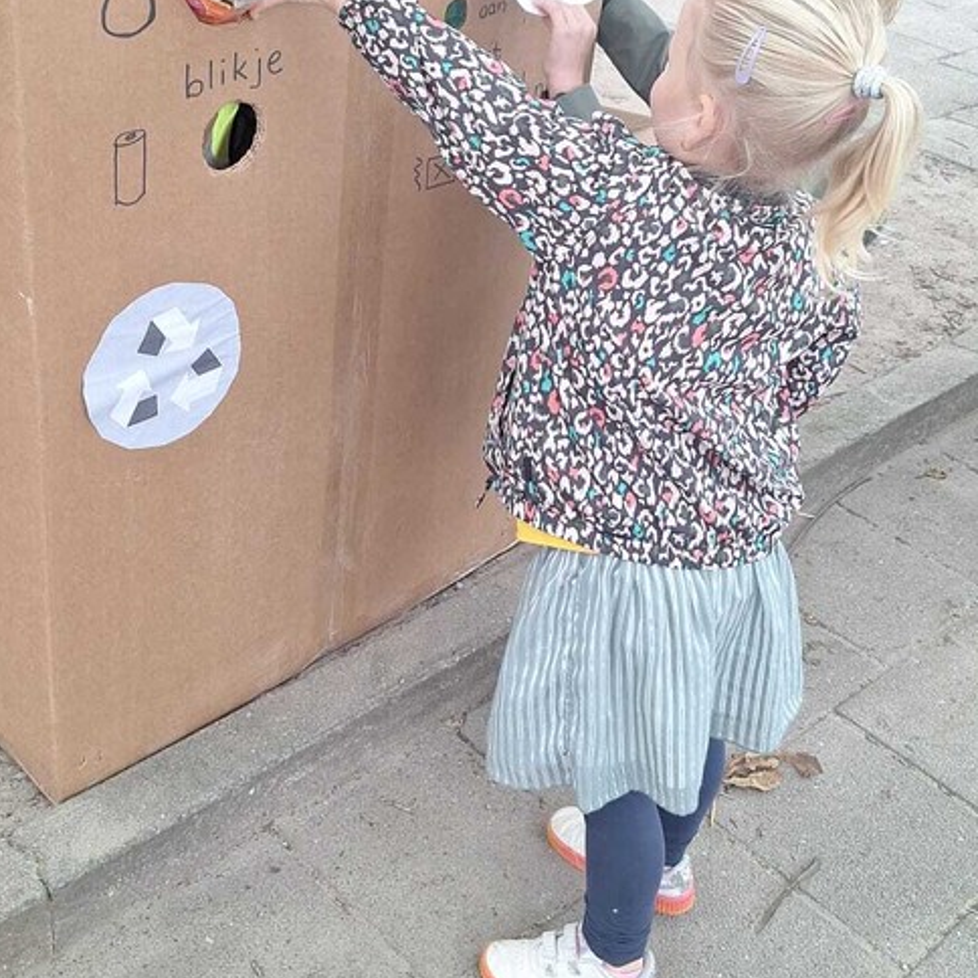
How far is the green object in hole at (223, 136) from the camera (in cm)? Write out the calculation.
Endpoints: (227, 102), (214, 168)
Physical size ≈ 8.0 cm
Apparent size = √((227 - 214)² + (168 - 102)²) = 67 px
Focal length ≈ 1550 px
Distance = focal length · physical size / apparent size = 1550 · 8.0 / 67 = 185.1 cm
